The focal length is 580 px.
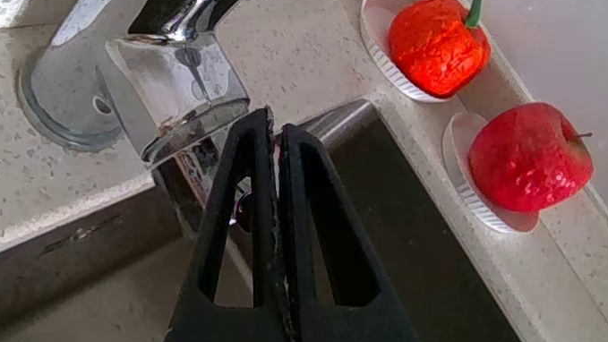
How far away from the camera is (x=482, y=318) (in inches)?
18.55

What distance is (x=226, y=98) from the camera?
0.681 ft

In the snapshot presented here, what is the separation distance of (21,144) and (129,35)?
0.069 meters

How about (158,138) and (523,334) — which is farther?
(523,334)

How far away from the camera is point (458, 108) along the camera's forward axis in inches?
20.62

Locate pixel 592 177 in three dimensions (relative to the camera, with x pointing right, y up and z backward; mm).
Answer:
(235, -5, -525)

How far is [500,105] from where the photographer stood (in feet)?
1.769

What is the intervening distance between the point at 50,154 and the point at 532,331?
1.219 feet

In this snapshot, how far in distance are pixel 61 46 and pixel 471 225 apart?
34.5cm

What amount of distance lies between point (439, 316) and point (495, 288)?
53 mm

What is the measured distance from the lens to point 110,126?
24.0 cm

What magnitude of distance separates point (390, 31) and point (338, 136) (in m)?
0.100

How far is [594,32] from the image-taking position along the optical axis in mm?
496

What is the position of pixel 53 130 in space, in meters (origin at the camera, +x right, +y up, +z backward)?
(-0.104, 0.017, -0.228)

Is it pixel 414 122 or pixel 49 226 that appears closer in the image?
pixel 49 226

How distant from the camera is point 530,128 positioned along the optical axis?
1.515 ft

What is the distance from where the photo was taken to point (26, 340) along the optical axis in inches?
15.08

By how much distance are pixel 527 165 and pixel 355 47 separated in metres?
0.155

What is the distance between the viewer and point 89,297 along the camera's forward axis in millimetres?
433

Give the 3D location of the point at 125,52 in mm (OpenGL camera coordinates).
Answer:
(-61, 41, -191)
